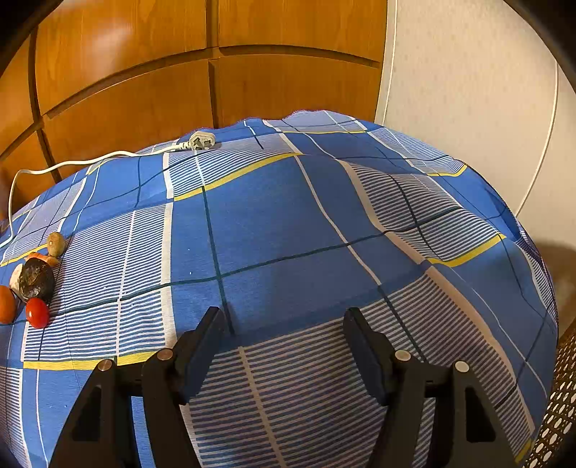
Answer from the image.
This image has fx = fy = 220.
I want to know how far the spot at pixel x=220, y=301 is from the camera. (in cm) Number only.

12.7

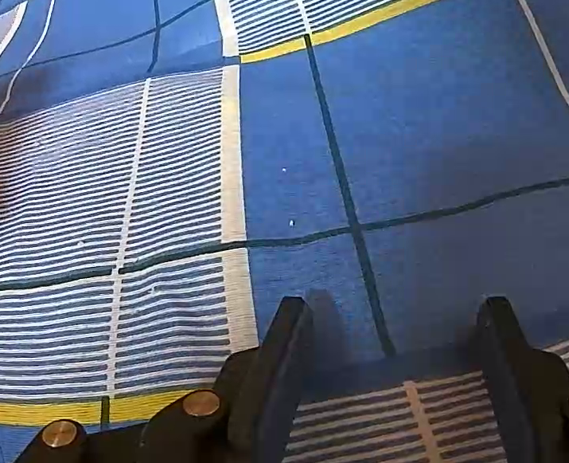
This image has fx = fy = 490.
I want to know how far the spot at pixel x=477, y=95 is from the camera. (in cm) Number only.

17.2

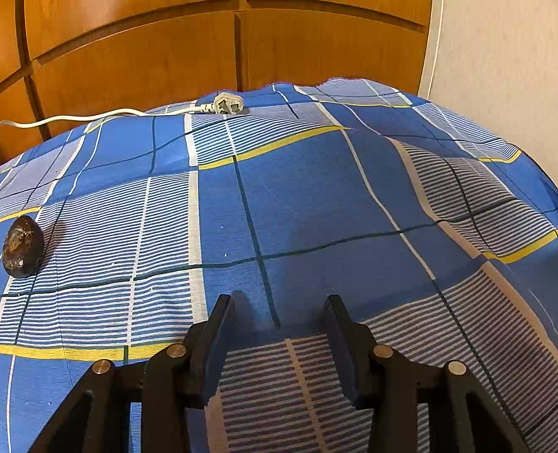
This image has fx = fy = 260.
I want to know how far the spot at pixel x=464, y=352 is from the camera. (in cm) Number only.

9.7

